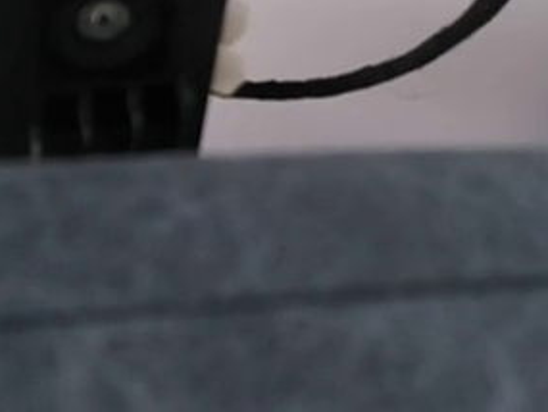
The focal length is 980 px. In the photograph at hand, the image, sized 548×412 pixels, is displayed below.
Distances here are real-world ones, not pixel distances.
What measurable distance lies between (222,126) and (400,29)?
176mm

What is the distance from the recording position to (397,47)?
837mm

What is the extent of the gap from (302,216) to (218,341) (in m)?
0.012

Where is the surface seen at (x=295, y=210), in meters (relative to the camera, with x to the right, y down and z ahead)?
(0.001, 0.000, 0.064)

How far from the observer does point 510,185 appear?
7.0cm

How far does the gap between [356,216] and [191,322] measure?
0.014 m

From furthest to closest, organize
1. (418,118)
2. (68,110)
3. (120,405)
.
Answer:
(418,118), (68,110), (120,405)

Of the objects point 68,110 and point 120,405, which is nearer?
point 120,405

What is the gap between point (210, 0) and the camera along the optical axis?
13.5 centimetres

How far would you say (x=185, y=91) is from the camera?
0.476 feet

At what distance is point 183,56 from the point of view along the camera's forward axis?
0.141 meters

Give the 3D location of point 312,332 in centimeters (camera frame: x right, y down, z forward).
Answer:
(0.2, 0.7, 5.8)

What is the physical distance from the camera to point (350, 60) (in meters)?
0.839

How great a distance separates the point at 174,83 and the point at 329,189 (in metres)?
0.081

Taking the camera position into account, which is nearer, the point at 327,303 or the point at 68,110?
the point at 327,303

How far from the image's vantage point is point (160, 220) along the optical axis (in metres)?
0.062

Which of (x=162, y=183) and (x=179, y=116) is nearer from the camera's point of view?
(x=162, y=183)

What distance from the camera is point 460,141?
34.32 inches

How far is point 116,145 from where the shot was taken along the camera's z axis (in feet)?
0.480

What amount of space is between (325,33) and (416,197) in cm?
77.6

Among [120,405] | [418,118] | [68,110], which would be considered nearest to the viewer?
[120,405]

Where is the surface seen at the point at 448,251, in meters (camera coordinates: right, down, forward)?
(0.012, 0.003, 0.064)

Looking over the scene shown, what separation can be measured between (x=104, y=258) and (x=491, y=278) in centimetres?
2.5
